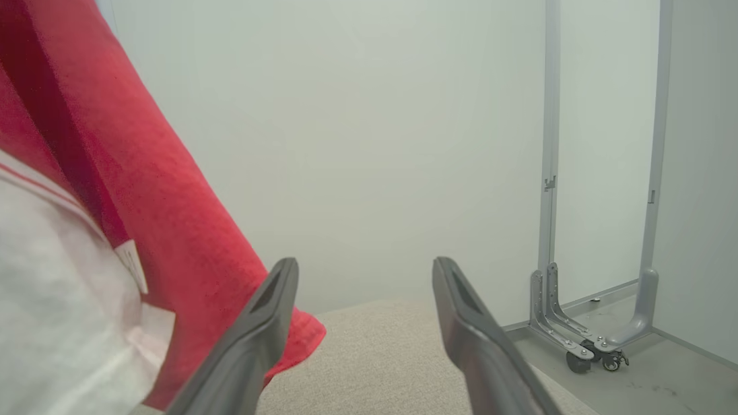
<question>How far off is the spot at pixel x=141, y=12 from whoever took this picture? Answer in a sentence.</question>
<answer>The z-distance from the camera to the spot at pixel x=141, y=12 is 24.9 inches.</answer>
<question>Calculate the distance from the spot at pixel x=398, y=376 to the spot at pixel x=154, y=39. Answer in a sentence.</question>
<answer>Taking depth into account, the spot at pixel x=398, y=376 and the spot at pixel x=154, y=39 are 29.1 inches apart.</answer>
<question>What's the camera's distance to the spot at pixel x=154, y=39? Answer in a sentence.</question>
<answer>Measured from the camera, the spot at pixel x=154, y=39 is 25.5 inches away.</answer>
